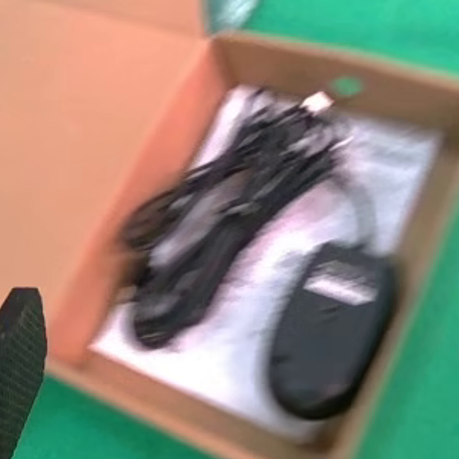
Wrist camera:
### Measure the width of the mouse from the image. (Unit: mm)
~52 millimeters.

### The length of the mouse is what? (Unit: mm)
~96 millimeters.

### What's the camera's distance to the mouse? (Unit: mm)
~348 millimeters.

